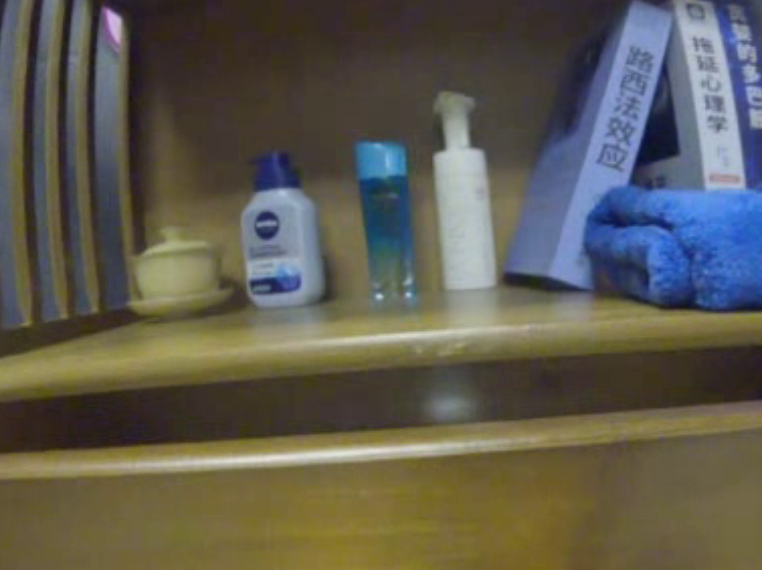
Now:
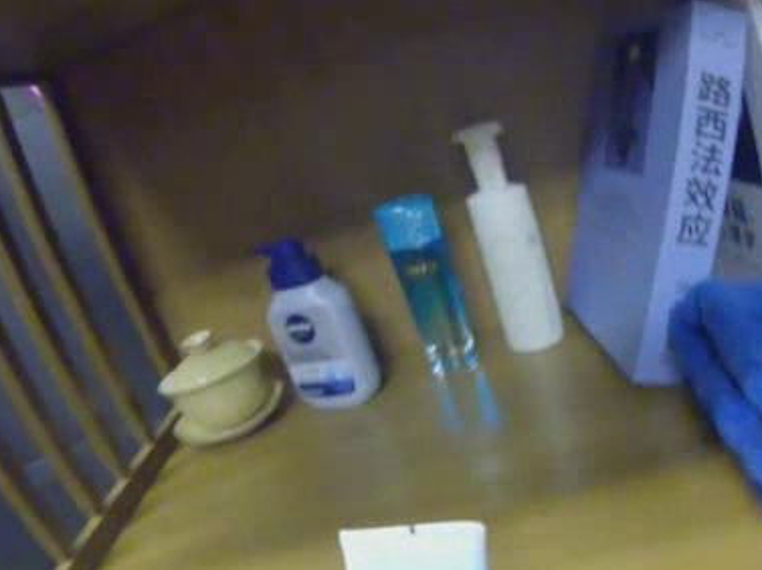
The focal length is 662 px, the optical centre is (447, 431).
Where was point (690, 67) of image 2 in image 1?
[622, 43]
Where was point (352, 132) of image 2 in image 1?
[355, 104]
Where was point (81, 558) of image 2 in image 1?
[2, 337]
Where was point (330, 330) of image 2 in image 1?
[291, 230]
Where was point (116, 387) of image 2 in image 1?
[91, 257]
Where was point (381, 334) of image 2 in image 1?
[333, 261]
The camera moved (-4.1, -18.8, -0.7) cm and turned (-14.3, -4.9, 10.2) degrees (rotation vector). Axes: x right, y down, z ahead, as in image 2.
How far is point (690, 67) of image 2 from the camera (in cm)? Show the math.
In image 1: (622, 43)
Lens distortion: too large to triangulate
Depth by eye ≈ 27.1 cm
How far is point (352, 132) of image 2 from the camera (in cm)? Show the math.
In image 1: (355, 104)
Lens distortion: too large to triangulate
Depth by eye ≈ 44.2 cm
